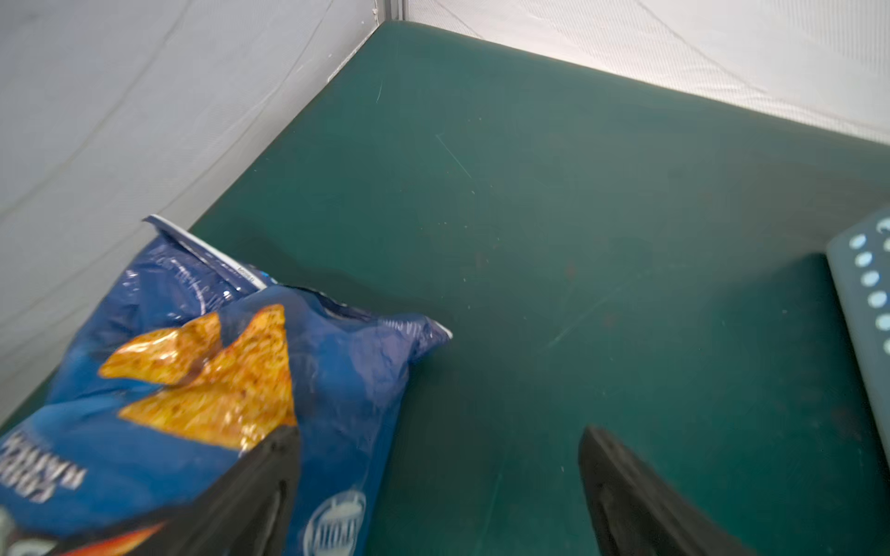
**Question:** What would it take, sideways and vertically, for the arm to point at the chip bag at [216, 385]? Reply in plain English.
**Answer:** 7.7 centimeters to the left and 0.6 centimeters up, then it's aligned.

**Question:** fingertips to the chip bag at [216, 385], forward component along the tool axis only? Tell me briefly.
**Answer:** Roughly 1.7 centimeters ahead of the tips.

